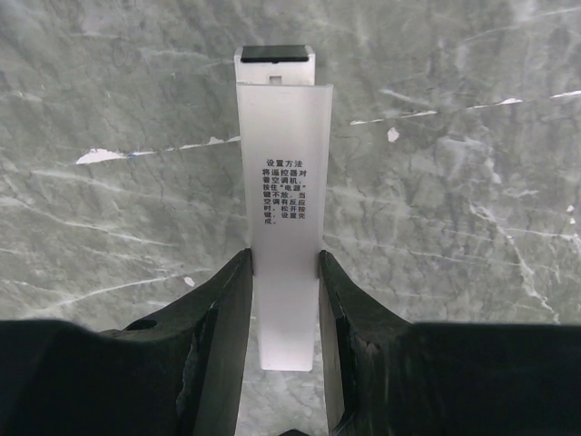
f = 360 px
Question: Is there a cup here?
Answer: No, there isn't.

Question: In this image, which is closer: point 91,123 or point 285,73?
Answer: point 285,73

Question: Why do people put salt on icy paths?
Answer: To melt the ice.

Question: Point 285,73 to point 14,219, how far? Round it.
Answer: 17 cm

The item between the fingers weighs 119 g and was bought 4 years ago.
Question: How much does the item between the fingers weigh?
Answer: The item between the fingers weighs 119 g.

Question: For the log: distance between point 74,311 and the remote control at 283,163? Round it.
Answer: 19 cm

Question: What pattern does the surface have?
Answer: It has a marble-like pattern with pale veins running across it.

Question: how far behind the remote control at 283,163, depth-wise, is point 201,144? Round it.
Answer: 5 cm

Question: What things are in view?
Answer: A white remote control with printed text lies on a grey surface between two black gripper fingers.

